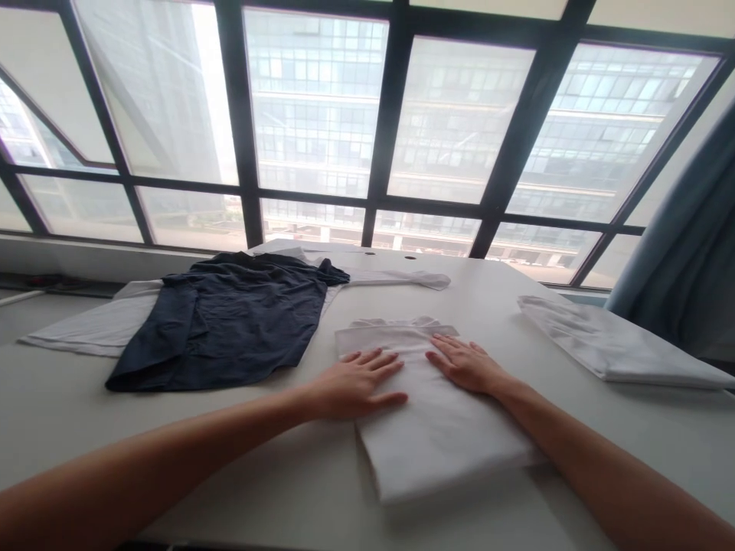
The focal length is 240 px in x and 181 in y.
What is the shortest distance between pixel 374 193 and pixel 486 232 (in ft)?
2.745

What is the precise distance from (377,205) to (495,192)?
76.0 centimetres

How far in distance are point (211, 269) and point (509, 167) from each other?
1.743m

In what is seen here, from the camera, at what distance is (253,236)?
1828 mm

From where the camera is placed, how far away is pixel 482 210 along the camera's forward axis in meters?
1.601

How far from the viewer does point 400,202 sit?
162.4cm

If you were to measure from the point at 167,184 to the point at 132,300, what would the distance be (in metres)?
1.626

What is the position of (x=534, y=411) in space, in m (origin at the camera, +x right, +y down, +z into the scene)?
(0.198, 0.215, 0.281)

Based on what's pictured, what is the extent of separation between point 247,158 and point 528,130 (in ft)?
5.451

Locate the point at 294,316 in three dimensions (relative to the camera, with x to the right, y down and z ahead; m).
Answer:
(-0.160, 0.119, 0.544)

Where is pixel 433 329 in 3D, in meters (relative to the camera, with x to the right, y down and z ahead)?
(0.140, 0.152, 0.509)

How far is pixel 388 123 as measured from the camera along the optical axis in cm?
141.0

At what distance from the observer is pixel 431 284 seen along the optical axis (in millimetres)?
816

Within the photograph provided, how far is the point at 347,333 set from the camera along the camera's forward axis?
46.7 cm

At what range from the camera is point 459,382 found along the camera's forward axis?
1.178 ft

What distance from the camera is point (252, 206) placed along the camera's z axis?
1700 mm

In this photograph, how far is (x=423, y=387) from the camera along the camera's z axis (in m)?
0.350

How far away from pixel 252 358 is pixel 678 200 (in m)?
2.541
